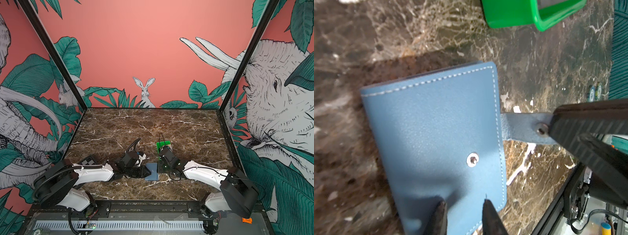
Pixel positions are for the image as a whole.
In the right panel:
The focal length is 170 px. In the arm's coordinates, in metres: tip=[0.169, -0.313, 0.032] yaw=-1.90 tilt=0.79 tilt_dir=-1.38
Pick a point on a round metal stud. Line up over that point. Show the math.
Round metal stud: at (472, 160)
Going straight down, the gripper lands at: (454, 205)
Offset right in the image ≈ 0.012 m
Offset up in the image ≈ 0.023 m
Image right, in the arm's axes = (cos(yaw), sin(yaw)) = (cos(-1.90), sin(-1.90)) = (-0.323, -0.946)
Image up, in the arm's axes = (-sin(yaw), cos(yaw)) = (0.946, -0.323)
Move = offset right × image right + offset up × image up = 0.012 × (-0.323, -0.946) + 0.023 × (0.946, -0.323) = (0.018, -0.019) m
Target = tip + move = (0.169, -0.313) + (0.018, -0.019) = (0.187, -0.332) m
Length of the move = √(0.018² + (-0.019)²) = 0.026 m
Lined up before moving (within 0.02 m)? 0.026 ≥ 0.02, so no
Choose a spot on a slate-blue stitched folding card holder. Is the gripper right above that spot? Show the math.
Slate-blue stitched folding card holder: at (435, 129)
Going straight down, the gripper lands at: (454, 205)
Offset right in the image ≈ -0.013 m
Offset up in the image ≈ 0.044 m
Image right, in the arm's axes = (cos(yaw), sin(yaw)) = (cos(-1.90), sin(-1.90)) = (-0.323, -0.946)
Image up, in the arm's axes = (-sin(yaw), cos(yaw)) = (0.946, -0.323)
Move = offset right × image right + offset up × image up = -0.013 × (-0.323, -0.946) + 0.044 × (0.946, -0.323) = (0.046, -0.002) m
Target = tip + move = (0.169, -0.313) + (0.046, -0.002) = (0.215, -0.315) m
Length of the move = √(0.046² + (-0.002)²) = 0.046 m
Lined up (within 0.02 m)? 0.046 ≥ 0.02, so no
